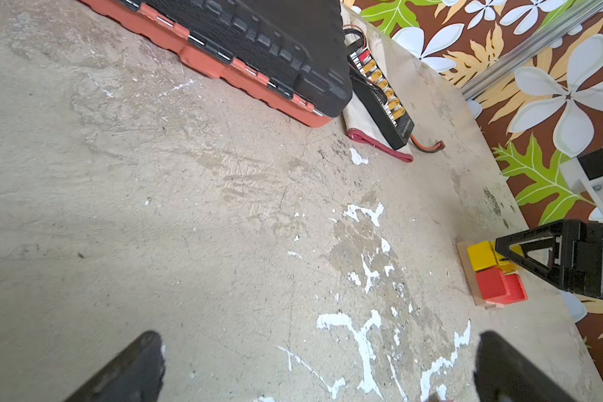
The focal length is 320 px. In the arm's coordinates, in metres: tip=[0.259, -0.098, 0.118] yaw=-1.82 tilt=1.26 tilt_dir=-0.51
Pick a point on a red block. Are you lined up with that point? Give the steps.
Red block: at (502, 289)
Where the gripper would land if lowered vertically: (177, 399)
Offset right in the picture ≈ 0.332 m
Offset up in the picture ≈ 0.116 m
Picture right, in the arm's axes = (cos(yaw), sin(yaw)) = (cos(-1.82), sin(-1.82)) = (-0.247, -0.969)
Picture up, in the arm's axes = (-sin(yaw), cos(yaw)) = (0.969, -0.247)
Move = offset right * picture right + offset up * picture up = 0.332 * (-0.247, -0.969) + 0.116 * (0.969, -0.247) = (0.030, -0.350) m
Goal = tip + move = (0.259, -0.098) + (0.030, -0.350) = (0.289, -0.448) m
Distance to move = sqrt(0.030^2 + (-0.350)^2) = 0.351 m
Lined up (within 0.02 m)? 0.351 >= 0.02, so no
